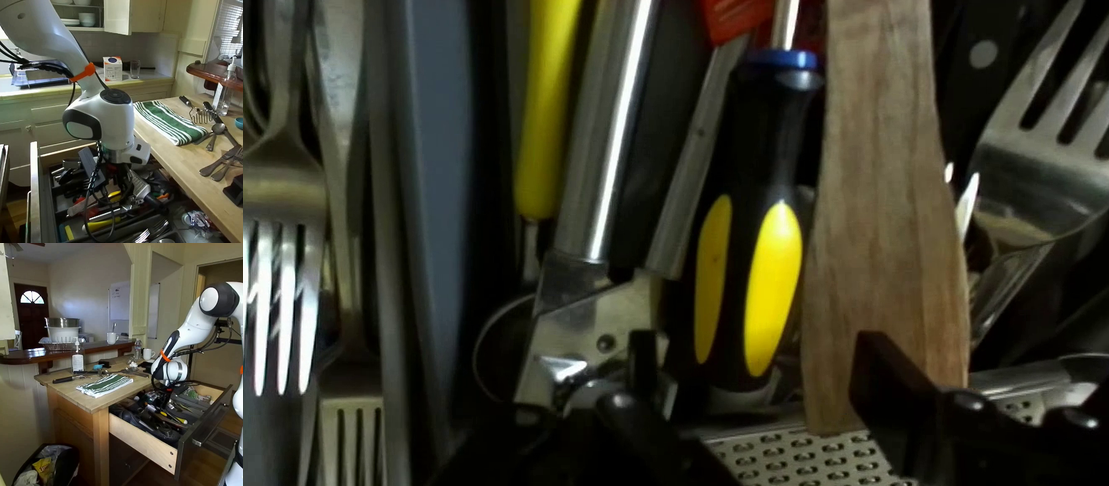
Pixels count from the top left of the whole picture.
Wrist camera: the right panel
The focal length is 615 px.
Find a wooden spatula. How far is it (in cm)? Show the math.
Pixel: (880, 210)
Endpoints: (815, 217), (954, 217)
Size in the image = 954 - 815 = 139 px
Actual size ~ 3.8 cm
Depth = focal length * actual size / size in the image = 615 * 3.8 / 139 = 16.8 cm
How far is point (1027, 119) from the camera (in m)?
0.179
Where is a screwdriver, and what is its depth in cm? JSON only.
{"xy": [773, 279], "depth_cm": 16.7}
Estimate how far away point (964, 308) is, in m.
0.179
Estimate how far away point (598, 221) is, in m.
0.174
